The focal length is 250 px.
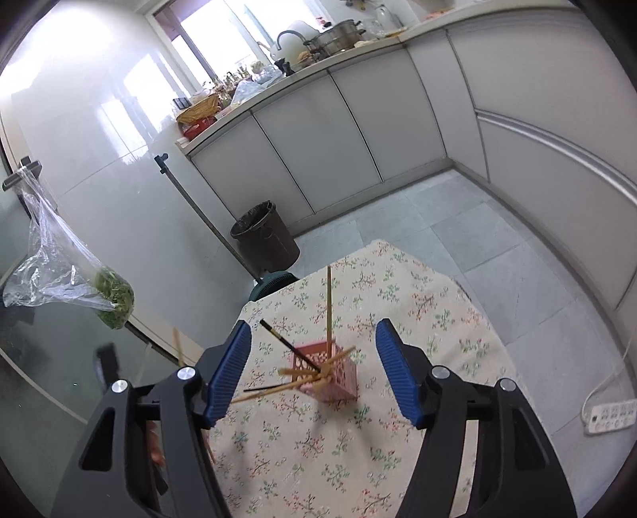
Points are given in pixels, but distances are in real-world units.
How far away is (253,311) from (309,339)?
0.239 meters

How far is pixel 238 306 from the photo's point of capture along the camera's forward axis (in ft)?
3.473

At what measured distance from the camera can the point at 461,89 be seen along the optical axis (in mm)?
614

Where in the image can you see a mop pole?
(201,216)

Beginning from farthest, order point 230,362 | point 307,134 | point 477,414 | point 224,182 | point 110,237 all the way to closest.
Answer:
point 224,182
point 307,134
point 110,237
point 230,362
point 477,414

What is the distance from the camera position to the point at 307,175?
1188 mm

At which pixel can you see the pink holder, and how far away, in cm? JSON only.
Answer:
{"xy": [334, 382], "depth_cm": 31.2}

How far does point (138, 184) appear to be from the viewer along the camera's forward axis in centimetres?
71.7

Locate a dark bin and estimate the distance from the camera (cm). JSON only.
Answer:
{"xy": [264, 235], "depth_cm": 109.8}

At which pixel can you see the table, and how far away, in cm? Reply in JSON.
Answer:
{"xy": [302, 450], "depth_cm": 33.0}

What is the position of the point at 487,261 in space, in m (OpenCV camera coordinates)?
(0.590, -0.006, 0.687)

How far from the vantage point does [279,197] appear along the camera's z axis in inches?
49.46

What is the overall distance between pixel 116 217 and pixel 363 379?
823 millimetres

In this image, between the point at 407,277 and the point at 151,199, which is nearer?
the point at 407,277

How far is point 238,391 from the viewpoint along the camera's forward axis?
1.608 ft

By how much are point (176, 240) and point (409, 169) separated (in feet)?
3.813

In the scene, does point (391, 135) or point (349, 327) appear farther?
point (391, 135)

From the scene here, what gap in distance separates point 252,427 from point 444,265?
2.511 ft

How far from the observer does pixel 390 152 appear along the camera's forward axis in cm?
111.3

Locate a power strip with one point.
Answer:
(609, 414)

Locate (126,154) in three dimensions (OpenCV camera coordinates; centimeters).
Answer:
(-73.0, -42.2, 67.1)

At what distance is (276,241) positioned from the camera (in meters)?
1.150
